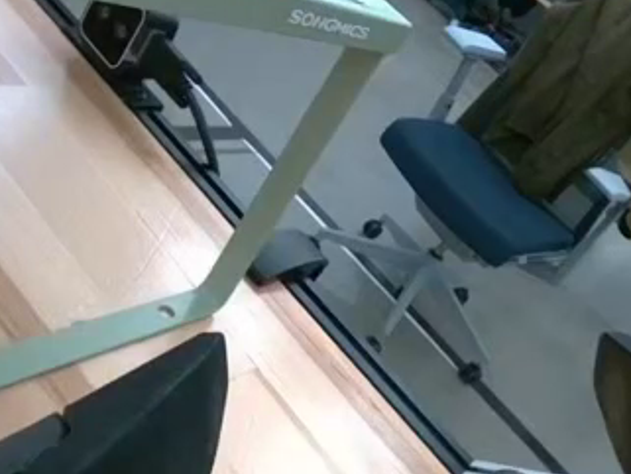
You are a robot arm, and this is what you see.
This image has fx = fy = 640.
Need the closer of the surface at (219,199) and the surface at (557,67) to the camera. the surface at (219,199)
Work out how far the surface at (120,95) is from the camera's viewpoint. 387mm
Tell me how far into the scene the surface at (598,103) sits, measured from the camera. 1160mm
What's the range from the camera to the surface at (464,356)? 1438mm
farther from camera: the surface at (40,429) than the surface at (309,317)? Return a boolean. false
